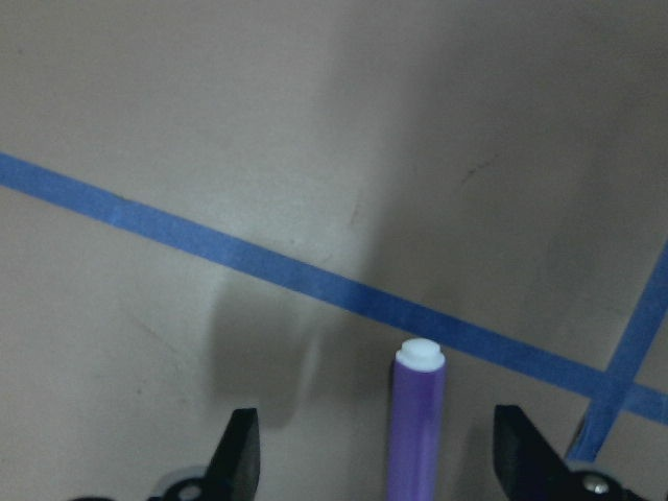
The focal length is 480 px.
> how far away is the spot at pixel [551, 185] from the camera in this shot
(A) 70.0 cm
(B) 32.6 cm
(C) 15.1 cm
(C)
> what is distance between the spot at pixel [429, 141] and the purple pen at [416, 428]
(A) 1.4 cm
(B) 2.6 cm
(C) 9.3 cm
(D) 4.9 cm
(C)
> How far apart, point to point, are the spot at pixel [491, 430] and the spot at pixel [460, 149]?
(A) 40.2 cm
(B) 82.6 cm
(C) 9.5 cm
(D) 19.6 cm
(C)
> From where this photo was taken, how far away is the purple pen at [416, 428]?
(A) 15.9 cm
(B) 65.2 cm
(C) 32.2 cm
(A)
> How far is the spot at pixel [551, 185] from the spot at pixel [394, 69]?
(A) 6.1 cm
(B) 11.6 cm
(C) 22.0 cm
(A)
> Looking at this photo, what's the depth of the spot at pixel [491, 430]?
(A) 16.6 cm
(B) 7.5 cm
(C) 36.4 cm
(A)
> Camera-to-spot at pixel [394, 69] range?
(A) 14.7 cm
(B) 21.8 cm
(A)
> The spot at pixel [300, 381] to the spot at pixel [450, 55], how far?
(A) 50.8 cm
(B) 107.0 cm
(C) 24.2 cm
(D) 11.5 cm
(D)
